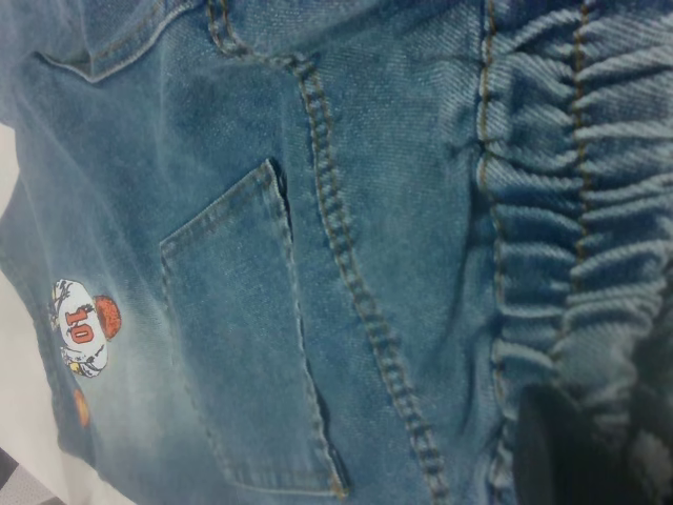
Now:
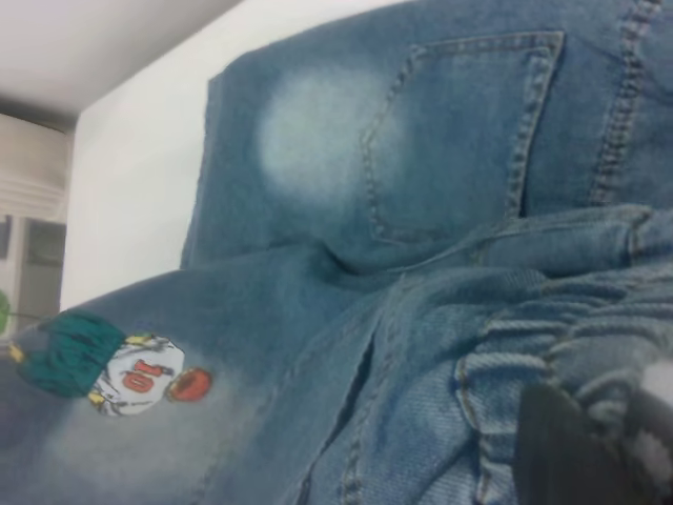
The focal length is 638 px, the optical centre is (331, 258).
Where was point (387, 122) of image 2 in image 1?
out of view
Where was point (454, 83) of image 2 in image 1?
out of view
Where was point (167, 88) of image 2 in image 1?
out of view
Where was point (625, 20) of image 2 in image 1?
out of view
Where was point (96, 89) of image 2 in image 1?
out of view
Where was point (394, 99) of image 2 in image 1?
out of view
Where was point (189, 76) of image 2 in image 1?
out of view
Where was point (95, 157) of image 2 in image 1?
out of view
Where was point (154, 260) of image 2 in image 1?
out of view
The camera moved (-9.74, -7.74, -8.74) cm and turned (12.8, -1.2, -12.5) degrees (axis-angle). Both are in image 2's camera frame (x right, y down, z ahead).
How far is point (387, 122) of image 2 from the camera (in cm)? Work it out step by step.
In image 1: out of view, so can't triangulate
Estimated depth ≈ 41.5 cm
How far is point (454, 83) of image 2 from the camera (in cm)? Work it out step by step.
In image 1: out of view, so can't triangulate
Estimated depth ≈ 38.1 cm
